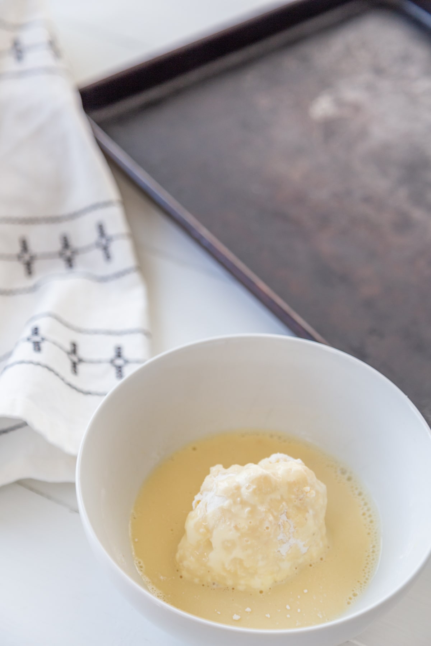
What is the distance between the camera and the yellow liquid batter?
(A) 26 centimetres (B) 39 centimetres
(B) 39 centimetres
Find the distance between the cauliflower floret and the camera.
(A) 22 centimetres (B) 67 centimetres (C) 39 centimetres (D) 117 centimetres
(C) 39 centimetres
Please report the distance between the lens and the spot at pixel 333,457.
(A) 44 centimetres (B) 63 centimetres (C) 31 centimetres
(A) 44 centimetres
